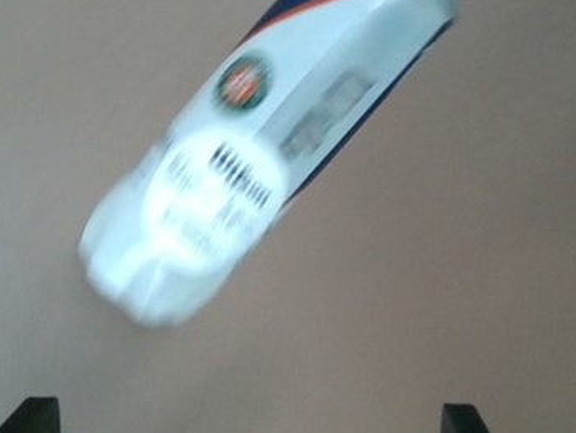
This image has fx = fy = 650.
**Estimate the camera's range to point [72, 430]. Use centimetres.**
That's 40.2 cm.

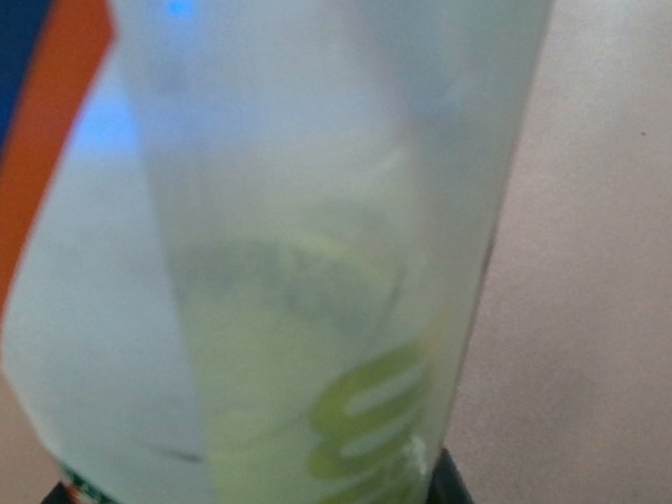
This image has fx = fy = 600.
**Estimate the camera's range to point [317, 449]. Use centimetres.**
That's 8.5 cm.

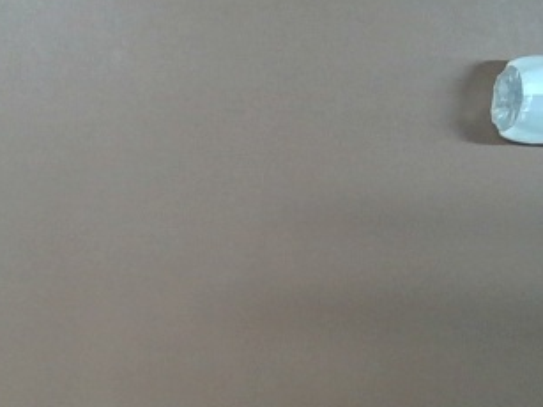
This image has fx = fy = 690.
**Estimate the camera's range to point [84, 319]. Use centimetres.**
That's 66.0 cm.

